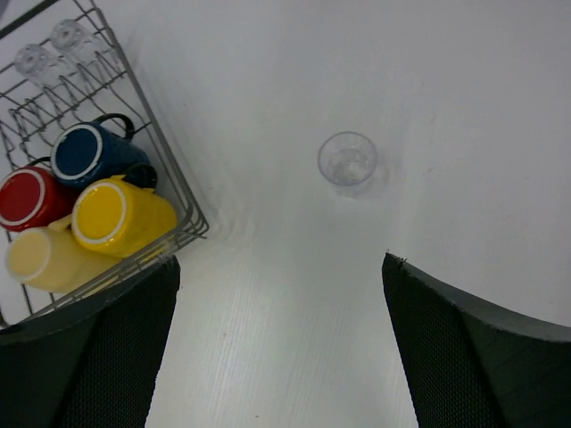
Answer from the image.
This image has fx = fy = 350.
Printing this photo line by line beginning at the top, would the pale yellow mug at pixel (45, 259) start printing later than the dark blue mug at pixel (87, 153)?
yes
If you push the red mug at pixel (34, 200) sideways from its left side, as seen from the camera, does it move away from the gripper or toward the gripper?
toward the gripper
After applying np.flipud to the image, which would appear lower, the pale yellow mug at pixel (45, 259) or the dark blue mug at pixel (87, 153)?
the dark blue mug
